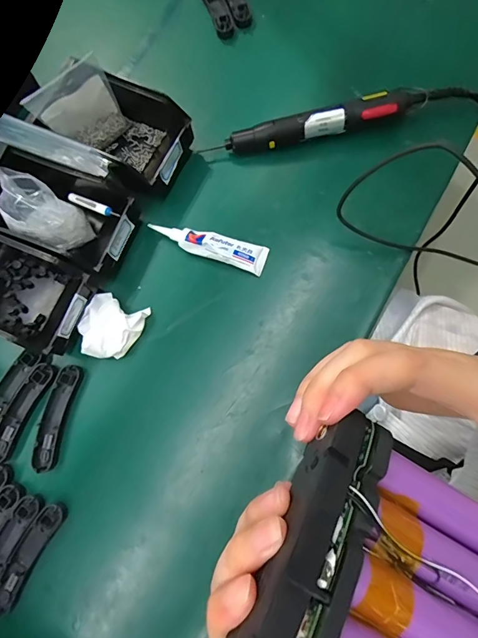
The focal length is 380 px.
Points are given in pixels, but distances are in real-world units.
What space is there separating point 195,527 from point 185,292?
272 mm

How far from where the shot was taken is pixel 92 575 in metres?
0.42

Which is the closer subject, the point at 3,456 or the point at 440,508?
the point at 440,508

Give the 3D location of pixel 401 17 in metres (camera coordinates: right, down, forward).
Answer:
(0.252, -0.467, 0.592)

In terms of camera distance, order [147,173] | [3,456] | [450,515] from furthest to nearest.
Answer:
1. [147,173]
2. [3,456]
3. [450,515]

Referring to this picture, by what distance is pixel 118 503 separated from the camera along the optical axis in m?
0.44

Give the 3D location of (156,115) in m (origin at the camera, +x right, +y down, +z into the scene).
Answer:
(-0.111, -0.272, 0.512)

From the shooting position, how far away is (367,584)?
0.468 feet

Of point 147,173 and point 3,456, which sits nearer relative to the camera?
point 3,456

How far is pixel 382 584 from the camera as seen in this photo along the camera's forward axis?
0.468 feet

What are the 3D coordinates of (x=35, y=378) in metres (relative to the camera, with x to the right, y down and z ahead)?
(-0.244, 0.072, 0.460)

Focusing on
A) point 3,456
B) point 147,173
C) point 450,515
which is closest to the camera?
point 450,515

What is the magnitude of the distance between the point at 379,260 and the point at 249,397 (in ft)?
0.75

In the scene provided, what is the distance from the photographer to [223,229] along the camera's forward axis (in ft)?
1.64

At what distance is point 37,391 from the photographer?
464 mm

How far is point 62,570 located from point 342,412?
0.43 m

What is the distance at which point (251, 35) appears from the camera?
58.0 centimetres

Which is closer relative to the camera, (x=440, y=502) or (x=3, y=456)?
(x=440, y=502)

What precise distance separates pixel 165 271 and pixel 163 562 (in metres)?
0.34

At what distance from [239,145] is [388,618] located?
500 mm

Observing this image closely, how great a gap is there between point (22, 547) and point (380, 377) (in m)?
0.47

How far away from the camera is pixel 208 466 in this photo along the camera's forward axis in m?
0.43

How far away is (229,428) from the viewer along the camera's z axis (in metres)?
0.44
